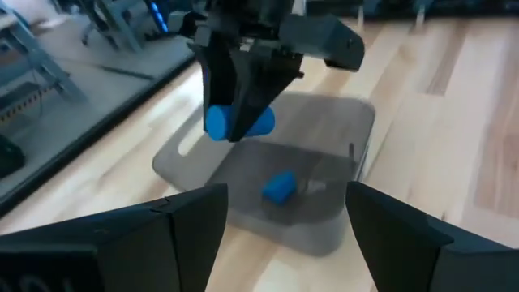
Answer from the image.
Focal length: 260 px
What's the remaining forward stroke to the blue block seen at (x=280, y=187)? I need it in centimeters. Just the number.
15.5

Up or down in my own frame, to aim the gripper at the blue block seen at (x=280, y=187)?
down

